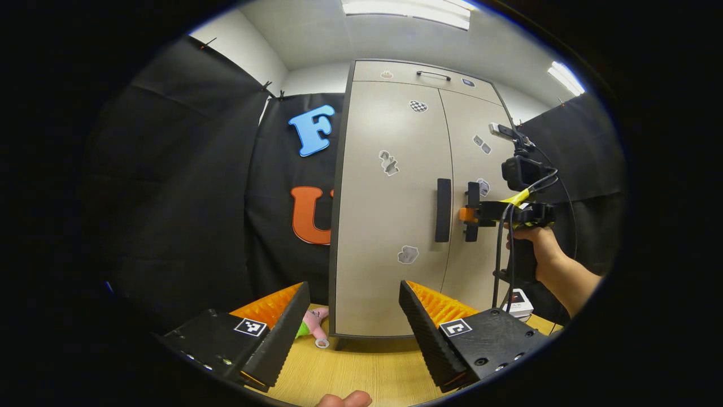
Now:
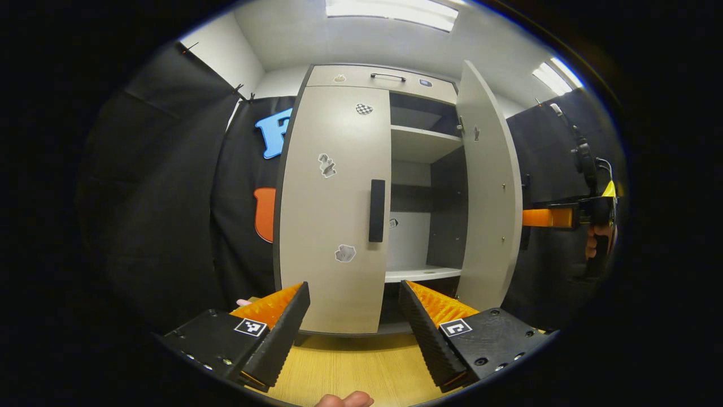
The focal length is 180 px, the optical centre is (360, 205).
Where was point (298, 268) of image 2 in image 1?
[355, 270]
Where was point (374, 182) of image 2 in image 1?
[440, 181]
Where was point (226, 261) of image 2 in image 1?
[259, 262]
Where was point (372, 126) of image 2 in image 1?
[429, 124]
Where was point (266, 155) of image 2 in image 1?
[303, 153]
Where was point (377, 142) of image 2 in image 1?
[437, 140]
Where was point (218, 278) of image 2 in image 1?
[249, 279]
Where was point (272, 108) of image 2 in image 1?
[305, 105]
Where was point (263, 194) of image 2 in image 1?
[301, 193]
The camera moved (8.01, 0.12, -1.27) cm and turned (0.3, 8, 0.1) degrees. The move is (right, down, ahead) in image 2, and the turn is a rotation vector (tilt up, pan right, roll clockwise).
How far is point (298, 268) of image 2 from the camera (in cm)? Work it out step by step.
In image 1: (355, 270)
Lens distortion: too large to triangulate
Depth ≈ 35.7 cm
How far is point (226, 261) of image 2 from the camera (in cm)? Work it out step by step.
In image 1: (259, 262)
Lens distortion: too large to triangulate
Depth ≈ 68.0 cm
